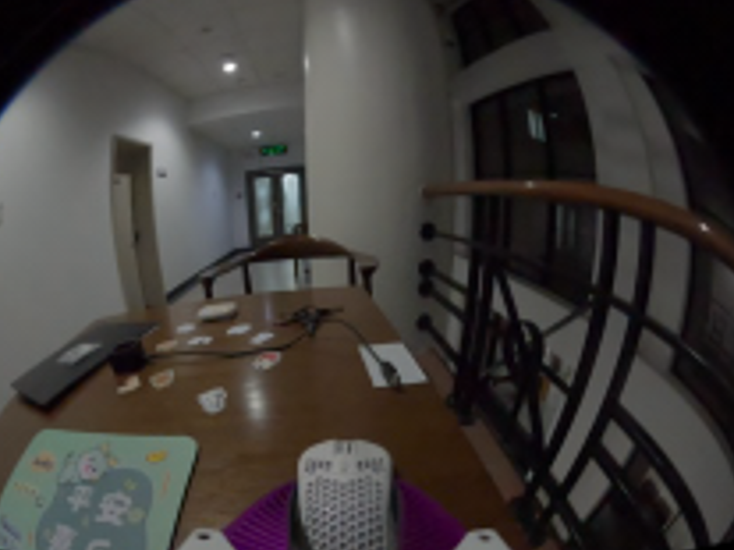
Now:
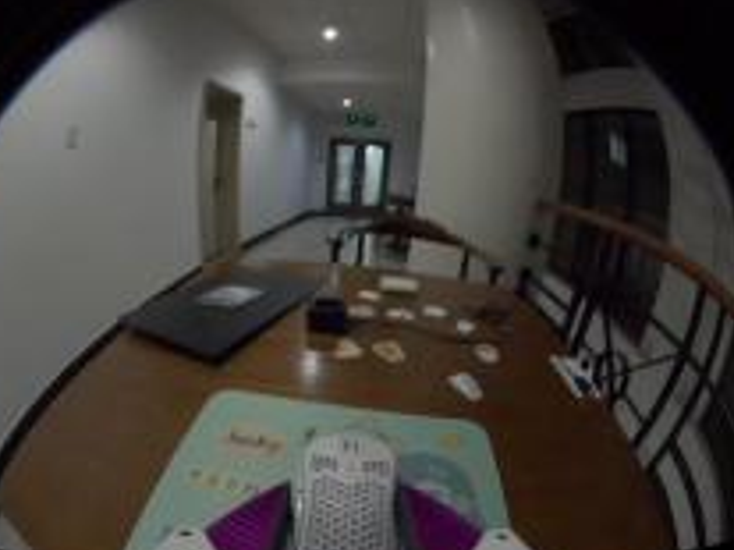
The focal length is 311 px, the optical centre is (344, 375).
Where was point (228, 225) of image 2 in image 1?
[152, 278]
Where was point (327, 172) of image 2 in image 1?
[247, 207]
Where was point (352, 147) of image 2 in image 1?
[268, 178]
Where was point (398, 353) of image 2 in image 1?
[169, 378]
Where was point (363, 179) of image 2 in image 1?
[283, 208]
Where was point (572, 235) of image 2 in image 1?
[494, 222]
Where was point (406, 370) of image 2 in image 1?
[163, 394]
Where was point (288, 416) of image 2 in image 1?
[64, 445]
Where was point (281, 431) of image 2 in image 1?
[57, 455]
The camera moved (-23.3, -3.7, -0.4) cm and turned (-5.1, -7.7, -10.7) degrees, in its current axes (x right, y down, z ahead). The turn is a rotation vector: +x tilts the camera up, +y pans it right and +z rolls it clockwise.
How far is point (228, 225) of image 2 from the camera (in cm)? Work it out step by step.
Same point in image 1: (152, 278)
Lens distortion: too large to triangulate
Estimated depth ≈ 326.8 cm
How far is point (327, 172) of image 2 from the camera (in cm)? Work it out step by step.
Same point in image 1: (247, 207)
Lens distortion: too large to triangulate
Estimated depth ≈ 573.5 cm
